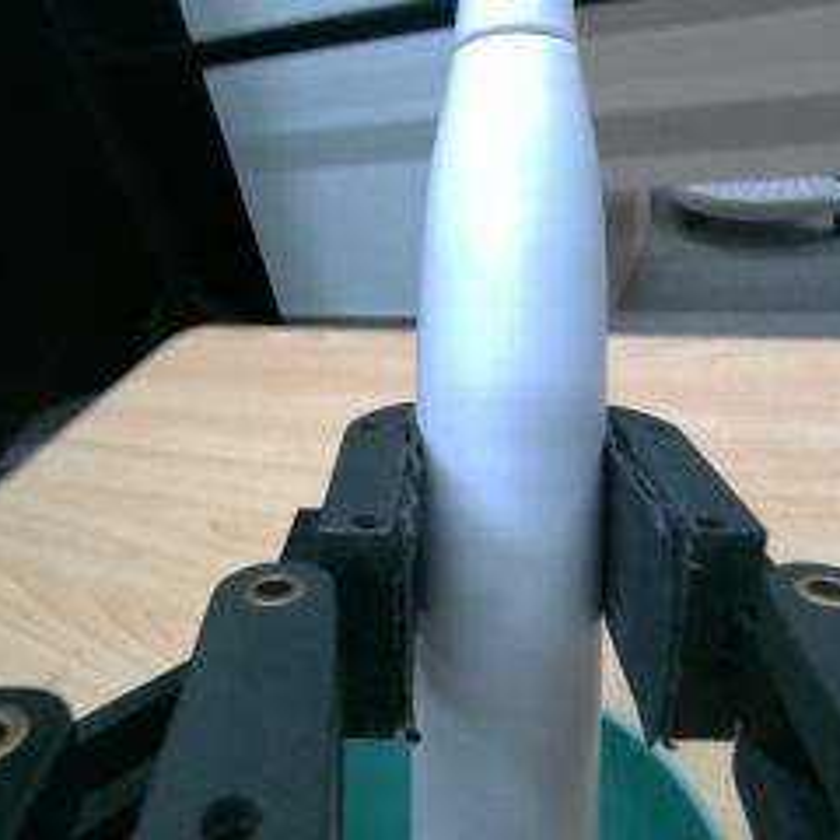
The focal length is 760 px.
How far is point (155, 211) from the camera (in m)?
1.366
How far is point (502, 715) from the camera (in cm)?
8.9
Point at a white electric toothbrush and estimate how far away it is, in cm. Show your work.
Location: (512, 229)
Edges: (421, 419), (603, 421)
Apparent size = sqrt((603 - 421)^2 + (421 - 419)^2) = 182 px
Actual size ≈ 2.2 cm
Depth = focal length * actual size / apparent size = 760 * 2.2 / 182 = 9.2 cm
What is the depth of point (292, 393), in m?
0.460
